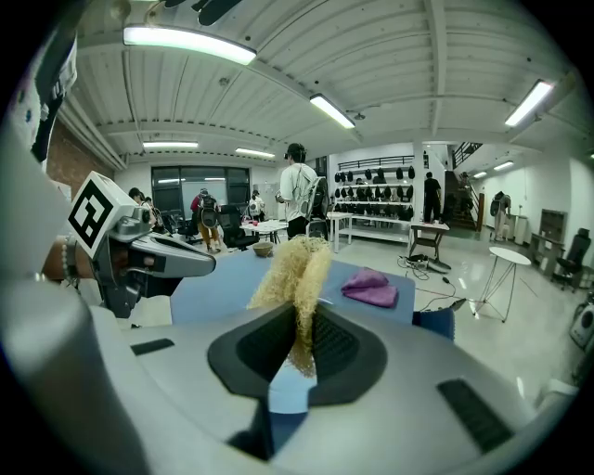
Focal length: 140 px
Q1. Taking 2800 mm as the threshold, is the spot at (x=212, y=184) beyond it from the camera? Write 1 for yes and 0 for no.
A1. 1

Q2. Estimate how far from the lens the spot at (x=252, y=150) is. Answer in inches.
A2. 131.6

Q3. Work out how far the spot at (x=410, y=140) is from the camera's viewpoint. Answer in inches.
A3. 97.3

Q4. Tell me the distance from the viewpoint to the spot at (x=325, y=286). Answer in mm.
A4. 425

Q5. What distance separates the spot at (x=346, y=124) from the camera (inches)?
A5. 83.4

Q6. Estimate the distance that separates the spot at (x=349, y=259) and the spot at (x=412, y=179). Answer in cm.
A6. 216.7

